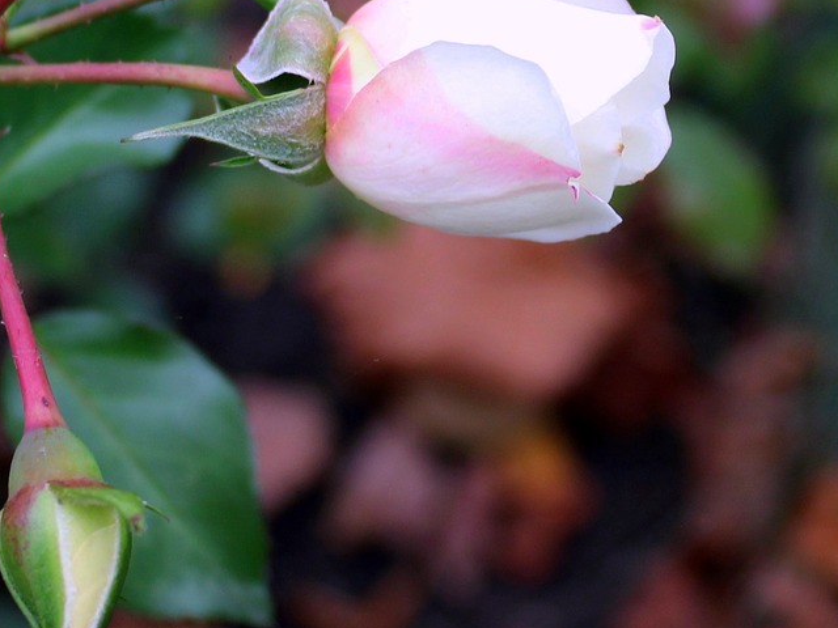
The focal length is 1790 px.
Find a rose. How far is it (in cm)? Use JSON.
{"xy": [499, 105], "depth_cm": 18.8}
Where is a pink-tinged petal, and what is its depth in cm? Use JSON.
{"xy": [519, 33], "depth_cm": 19.3}
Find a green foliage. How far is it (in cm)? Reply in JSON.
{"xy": [166, 463], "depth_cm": 24.8}
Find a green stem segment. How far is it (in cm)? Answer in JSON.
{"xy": [3, 267], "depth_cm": 20.3}
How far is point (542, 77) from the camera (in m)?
0.186
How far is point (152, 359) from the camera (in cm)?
25.5
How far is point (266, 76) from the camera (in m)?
0.203
